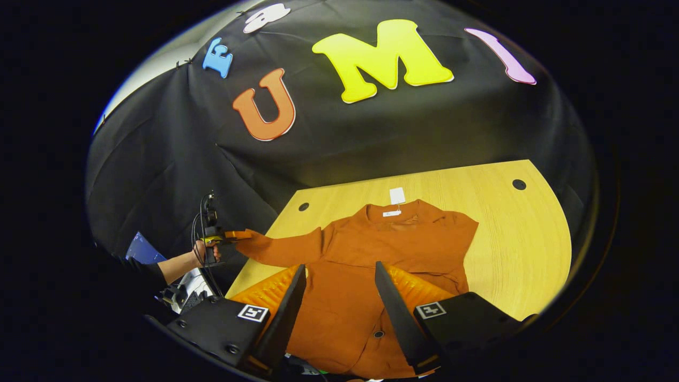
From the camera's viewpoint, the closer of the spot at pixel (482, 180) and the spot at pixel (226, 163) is the spot at pixel (482, 180).
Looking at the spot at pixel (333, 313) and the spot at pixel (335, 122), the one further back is the spot at pixel (335, 122).
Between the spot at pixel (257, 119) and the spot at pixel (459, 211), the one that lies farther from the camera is the spot at pixel (257, 119).
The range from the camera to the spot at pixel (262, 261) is 0.58 m.
